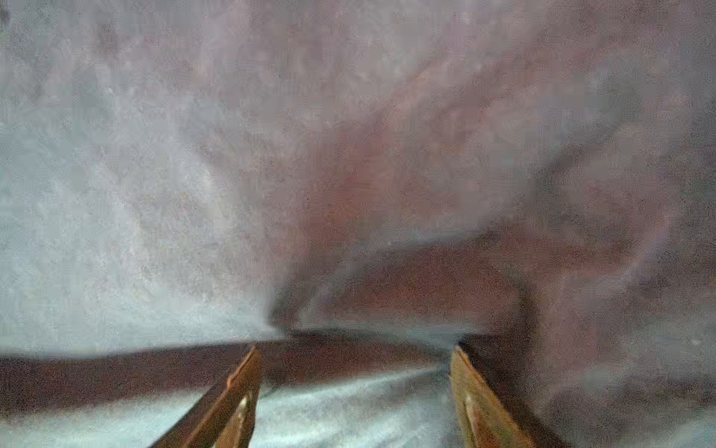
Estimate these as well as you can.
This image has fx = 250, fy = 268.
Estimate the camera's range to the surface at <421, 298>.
3.8 in
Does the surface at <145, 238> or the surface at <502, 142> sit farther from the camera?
The surface at <145, 238>
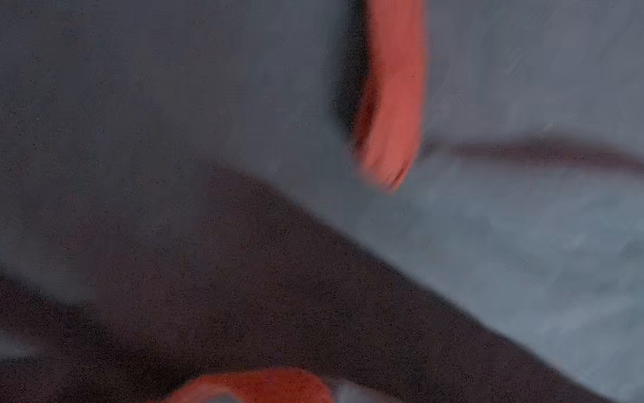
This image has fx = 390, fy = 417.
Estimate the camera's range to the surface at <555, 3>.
6.3 in
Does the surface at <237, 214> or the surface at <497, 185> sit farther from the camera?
The surface at <497, 185>
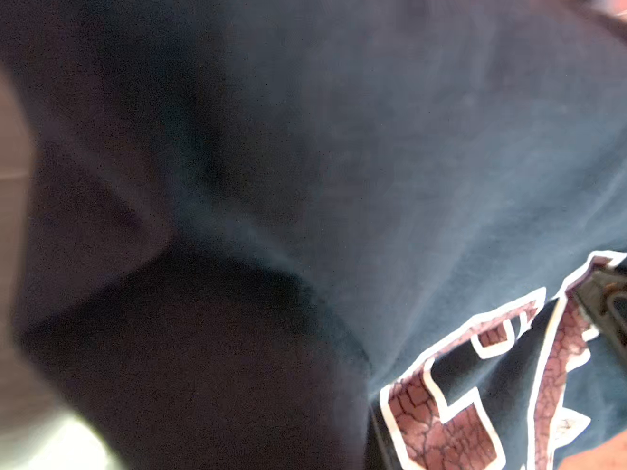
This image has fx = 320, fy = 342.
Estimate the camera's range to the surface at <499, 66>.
2.4 in
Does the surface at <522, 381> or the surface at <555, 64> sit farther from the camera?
The surface at <522, 381>
